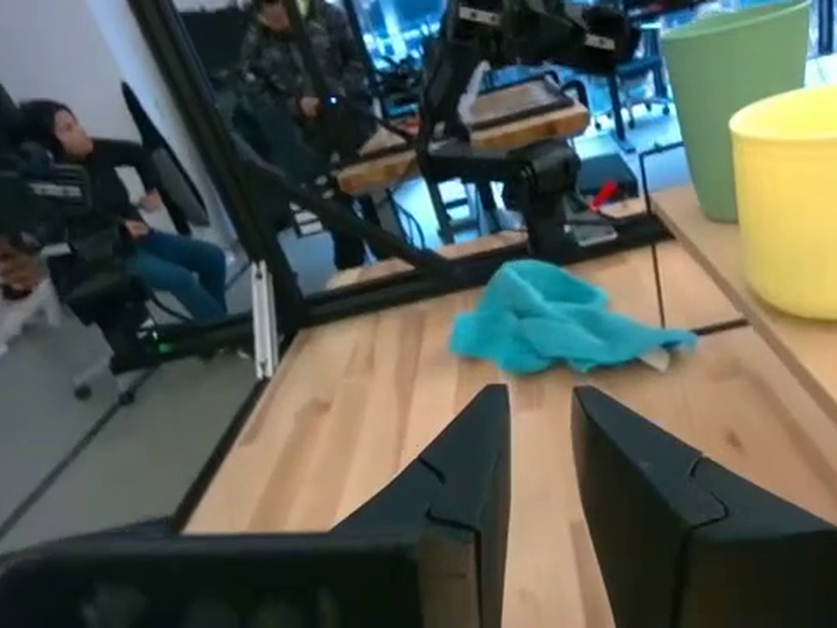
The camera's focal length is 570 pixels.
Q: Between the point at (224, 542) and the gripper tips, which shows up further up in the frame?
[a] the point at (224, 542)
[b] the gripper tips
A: b
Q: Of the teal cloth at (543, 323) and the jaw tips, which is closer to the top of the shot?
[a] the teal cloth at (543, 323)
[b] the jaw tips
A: a
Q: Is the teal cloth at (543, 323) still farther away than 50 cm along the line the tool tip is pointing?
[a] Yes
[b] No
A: b
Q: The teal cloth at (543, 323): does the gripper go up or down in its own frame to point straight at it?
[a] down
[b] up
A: a
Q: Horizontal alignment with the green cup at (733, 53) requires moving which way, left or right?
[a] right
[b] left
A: a
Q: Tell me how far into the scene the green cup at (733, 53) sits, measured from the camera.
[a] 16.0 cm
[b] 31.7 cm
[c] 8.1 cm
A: b
